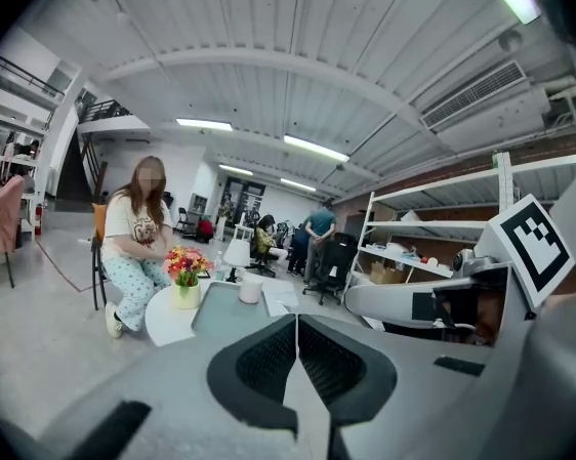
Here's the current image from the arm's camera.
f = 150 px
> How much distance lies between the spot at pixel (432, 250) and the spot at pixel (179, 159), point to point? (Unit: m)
About 6.53 m, straight-line.
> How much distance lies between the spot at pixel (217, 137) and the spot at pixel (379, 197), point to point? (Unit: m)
About 4.28 m, straight-line.
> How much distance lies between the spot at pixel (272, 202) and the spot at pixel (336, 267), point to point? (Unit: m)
About 3.70 m, straight-line.
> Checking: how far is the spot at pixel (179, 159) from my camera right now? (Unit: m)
4.21 m.
